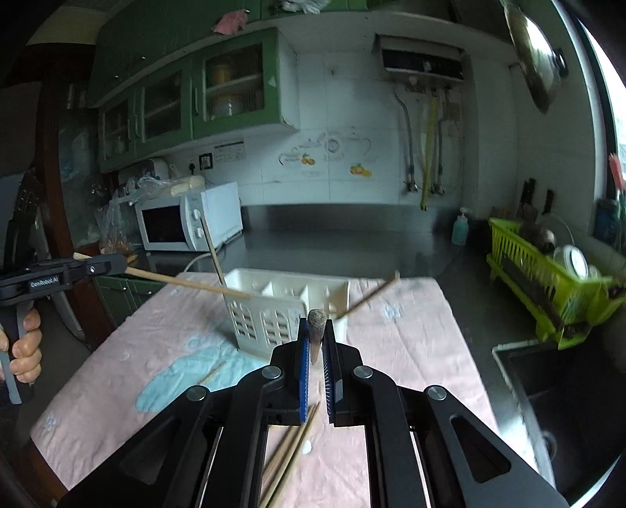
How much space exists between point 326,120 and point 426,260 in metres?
0.743

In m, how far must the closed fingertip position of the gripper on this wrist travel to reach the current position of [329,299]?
0.242

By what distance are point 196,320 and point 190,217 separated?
1.697 feet

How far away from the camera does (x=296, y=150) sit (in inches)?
40.63

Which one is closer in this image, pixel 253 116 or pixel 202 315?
pixel 202 315

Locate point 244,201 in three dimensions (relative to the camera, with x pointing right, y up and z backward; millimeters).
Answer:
(-349, 335, -1176)

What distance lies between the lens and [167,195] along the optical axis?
34.11 inches

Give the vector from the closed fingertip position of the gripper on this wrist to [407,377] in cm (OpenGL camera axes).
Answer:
(15.2, -14.2, -20.5)

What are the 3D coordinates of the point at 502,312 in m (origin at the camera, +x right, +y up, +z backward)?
(0.493, -0.119, -0.470)

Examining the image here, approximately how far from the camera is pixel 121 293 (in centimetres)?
88.7

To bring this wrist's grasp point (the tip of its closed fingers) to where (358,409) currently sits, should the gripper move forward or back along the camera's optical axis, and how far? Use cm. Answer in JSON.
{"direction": "back", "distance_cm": 6.6}

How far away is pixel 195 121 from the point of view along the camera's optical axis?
28.71 inches

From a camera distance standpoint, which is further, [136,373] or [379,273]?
[379,273]

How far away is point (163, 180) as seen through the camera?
35.28 inches

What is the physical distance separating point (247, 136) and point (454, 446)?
1228 millimetres

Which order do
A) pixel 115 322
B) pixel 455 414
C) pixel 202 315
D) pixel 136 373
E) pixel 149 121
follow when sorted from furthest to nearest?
pixel 115 322, pixel 149 121, pixel 202 315, pixel 136 373, pixel 455 414

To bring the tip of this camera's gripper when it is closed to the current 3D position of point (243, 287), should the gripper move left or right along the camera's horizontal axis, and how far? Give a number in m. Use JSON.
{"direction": "left", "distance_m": 0.119}

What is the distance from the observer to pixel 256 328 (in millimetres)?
363

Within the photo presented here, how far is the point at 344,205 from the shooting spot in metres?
1.094

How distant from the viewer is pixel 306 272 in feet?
2.367

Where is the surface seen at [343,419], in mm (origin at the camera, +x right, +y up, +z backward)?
(10, -47, -63)

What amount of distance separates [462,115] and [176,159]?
150.4 cm

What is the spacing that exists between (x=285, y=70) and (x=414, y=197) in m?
0.799

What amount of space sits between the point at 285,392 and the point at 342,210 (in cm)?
108.8

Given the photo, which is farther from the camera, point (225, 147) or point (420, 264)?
point (225, 147)

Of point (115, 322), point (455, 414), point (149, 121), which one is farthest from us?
point (115, 322)

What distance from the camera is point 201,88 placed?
664 millimetres
